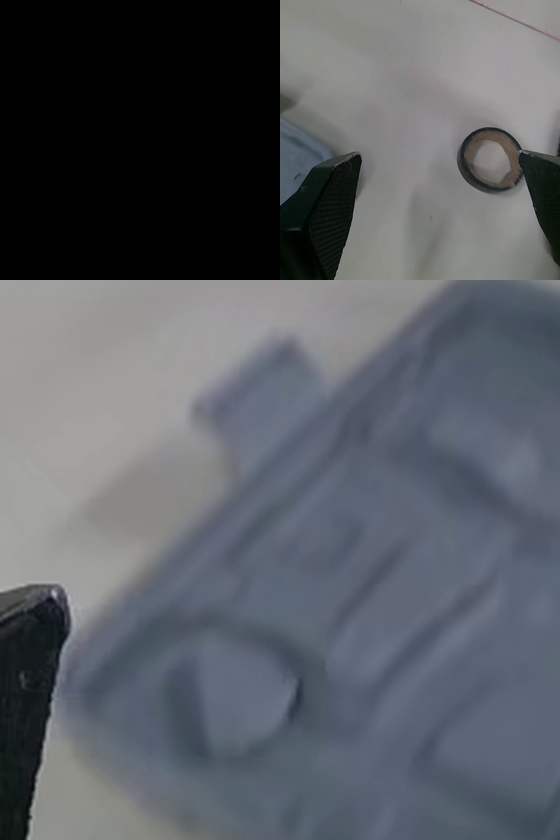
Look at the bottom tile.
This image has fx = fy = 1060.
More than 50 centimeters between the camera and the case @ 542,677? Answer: No
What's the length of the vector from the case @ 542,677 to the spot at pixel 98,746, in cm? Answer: About 9.7 centimeters.
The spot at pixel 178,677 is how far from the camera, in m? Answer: Roughly 0.230 meters from the viewpoint.
